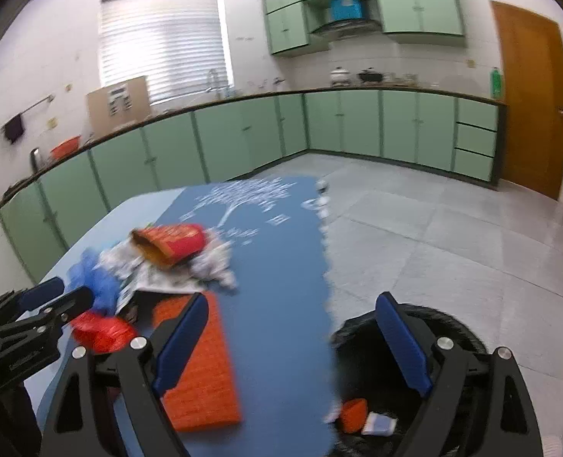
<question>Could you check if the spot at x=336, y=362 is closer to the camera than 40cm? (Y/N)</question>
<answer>Y.</answer>
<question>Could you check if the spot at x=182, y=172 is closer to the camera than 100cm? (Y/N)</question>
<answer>N.</answer>
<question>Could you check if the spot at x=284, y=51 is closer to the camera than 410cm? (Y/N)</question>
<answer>Y.</answer>
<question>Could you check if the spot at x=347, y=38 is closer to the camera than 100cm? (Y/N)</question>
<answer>N.</answer>
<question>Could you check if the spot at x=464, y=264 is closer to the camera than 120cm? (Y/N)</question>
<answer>Y.</answer>
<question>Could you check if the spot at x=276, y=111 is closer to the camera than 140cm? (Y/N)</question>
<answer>N.</answer>
